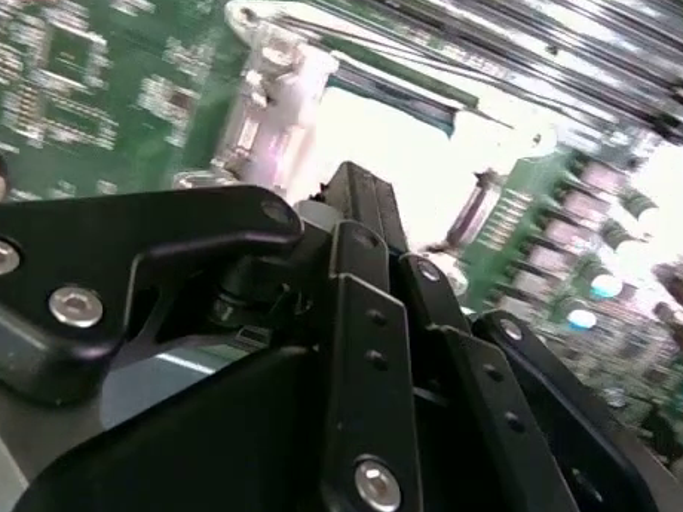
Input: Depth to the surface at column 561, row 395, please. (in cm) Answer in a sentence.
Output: The distance between the lens and the surface at column 561, row 395 is 10.7 centimeters.
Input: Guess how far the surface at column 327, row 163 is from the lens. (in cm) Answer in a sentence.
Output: From where the picture was taken, the surface at column 327, row 163 is about 17.7 centimeters away.
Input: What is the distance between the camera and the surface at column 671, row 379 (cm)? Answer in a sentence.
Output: Relative to the camera, the surface at column 671, row 379 sits at a depth of 22.9 centimeters.
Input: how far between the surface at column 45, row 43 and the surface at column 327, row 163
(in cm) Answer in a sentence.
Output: The distance from the surface at column 45, row 43 to the surface at column 327, row 163 is 9.0 centimeters.
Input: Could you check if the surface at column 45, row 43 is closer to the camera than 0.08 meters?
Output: No
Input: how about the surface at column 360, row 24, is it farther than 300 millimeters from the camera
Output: No
